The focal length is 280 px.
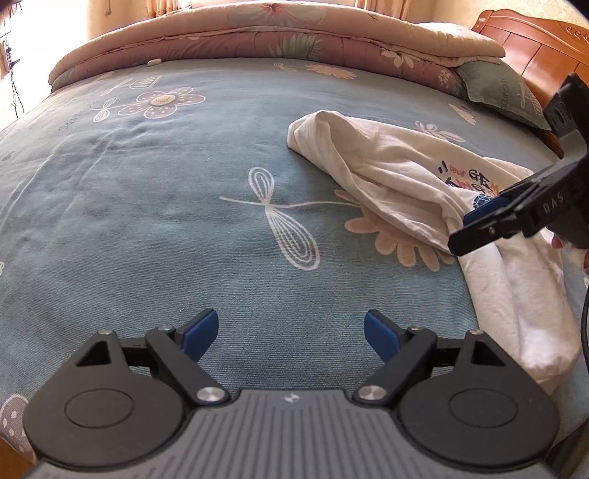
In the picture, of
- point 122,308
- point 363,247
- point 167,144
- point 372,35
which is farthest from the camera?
point 372,35

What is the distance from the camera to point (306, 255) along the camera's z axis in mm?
227

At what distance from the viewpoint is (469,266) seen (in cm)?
21.8

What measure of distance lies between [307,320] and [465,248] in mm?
125

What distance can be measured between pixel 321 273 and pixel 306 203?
0.271 ft

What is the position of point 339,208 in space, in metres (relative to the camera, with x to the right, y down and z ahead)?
(0.048, -0.040, 0.267)

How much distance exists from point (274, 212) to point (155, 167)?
6.36 inches

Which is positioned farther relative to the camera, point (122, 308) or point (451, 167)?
point (451, 167)

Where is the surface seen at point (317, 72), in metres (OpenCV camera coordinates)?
(0.070, -0.469, 0.622)

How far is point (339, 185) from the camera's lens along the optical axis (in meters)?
0.29

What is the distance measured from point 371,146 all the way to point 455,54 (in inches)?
34.81

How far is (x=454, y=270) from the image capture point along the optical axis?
23.3 centimetres

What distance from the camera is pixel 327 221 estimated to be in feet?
0.83

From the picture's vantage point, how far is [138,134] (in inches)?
13.55

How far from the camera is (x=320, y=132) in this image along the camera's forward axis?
263 millimetres

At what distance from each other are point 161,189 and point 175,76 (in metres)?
0.50

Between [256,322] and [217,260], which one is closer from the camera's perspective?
[256,322]

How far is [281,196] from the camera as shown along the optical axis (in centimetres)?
26.9

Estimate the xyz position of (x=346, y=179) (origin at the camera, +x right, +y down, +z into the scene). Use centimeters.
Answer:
(5.7, -7.2, 27.4)

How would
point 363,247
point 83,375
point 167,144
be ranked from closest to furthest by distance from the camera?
point 83,375, point 363,247, point 167,144

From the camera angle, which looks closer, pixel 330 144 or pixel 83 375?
pixel 83 375

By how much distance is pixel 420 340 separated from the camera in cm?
8.6

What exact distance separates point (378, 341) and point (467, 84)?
1.03 m
